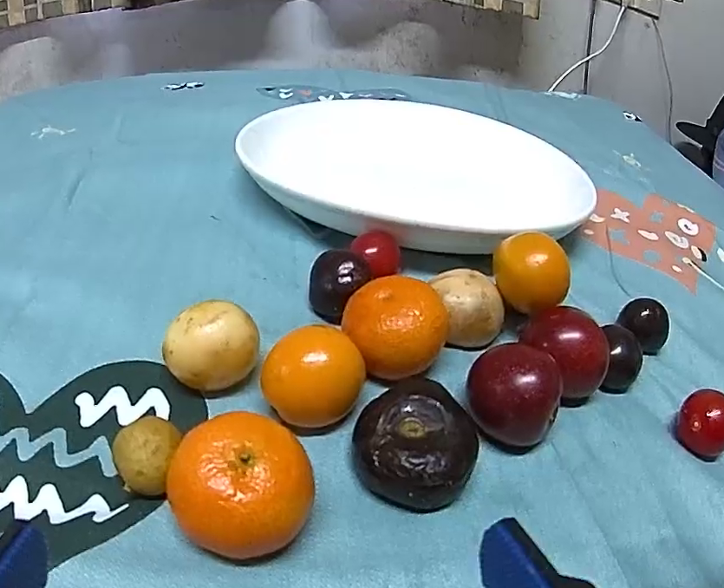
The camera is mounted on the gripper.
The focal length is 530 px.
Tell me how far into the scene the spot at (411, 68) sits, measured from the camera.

113.4 centimetres.

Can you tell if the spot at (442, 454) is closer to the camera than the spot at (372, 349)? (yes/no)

Yes.

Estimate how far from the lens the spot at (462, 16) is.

107.3 centimetres.

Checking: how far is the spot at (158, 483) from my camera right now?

15.7 centimetres.

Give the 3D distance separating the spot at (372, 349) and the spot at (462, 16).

110.6 centimetres.

